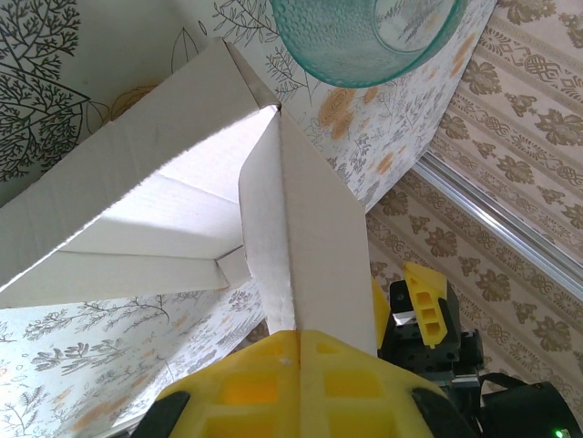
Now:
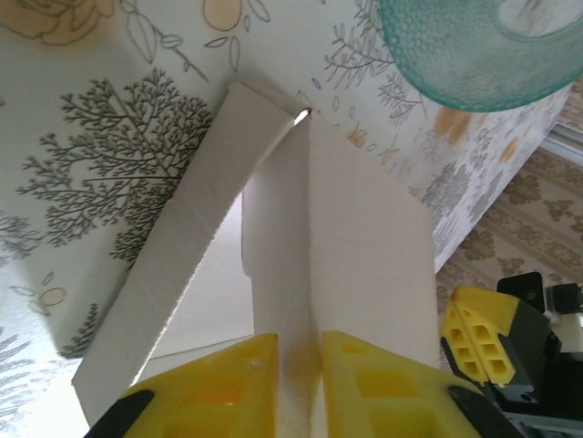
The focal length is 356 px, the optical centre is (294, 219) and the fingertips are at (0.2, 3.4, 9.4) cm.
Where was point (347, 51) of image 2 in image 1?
[236, 7]
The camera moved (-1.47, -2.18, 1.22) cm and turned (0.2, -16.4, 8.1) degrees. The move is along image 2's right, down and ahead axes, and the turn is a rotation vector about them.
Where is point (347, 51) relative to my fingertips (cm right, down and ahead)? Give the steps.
Same point in image 1: (236, 7)
Lens distortion: small
Corrected for the turn = (236, 7) rotated by (-0.2, 16.4, -8.1) degrees = (310, 15)
Parallax in x = 310 − 347 = -37 px
Pixels from centre = 310 − 294 = 16 px
Depth = (focal length × move right − pixels from centre × move ahead) / parallax = (356 × (-1.47) − 16 × 1.22) / (-37) = (-523.32 − 19.52) / (-37) = -542.84 / (-37) = 14.7 cm
Right of the camera = (x − centre x) × depth / focal length = (347 − 294) × 14.7 / 356 = 2.2 cm
Down from the camera = (y − centre y) × depth / focal length = (51 − 219) × 14.7 / 356 = -6.9 cm
From the fingertips = (right, down, depth) − fingertips = (2.2, -6.9, 14.7) − (0.2, 3.4, 9.4) = (2.0, -10.3, 5.3) cm
Would the fingertips close on that exact spot? no
